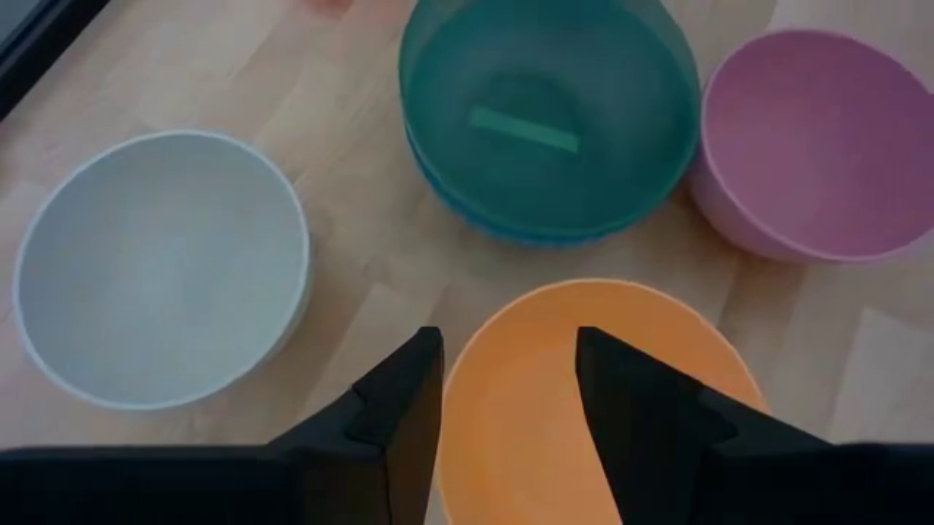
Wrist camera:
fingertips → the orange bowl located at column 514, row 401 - 19.5 centimeters
